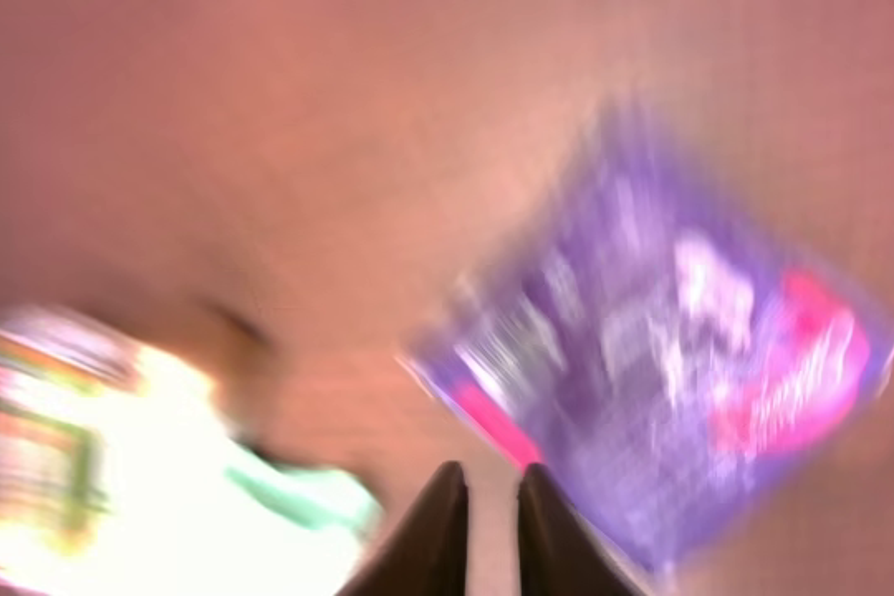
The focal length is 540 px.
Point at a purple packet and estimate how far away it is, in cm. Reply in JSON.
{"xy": [621, 404], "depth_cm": 22.0}
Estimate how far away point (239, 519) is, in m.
0.262
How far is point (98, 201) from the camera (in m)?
0.270
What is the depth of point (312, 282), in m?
0.258
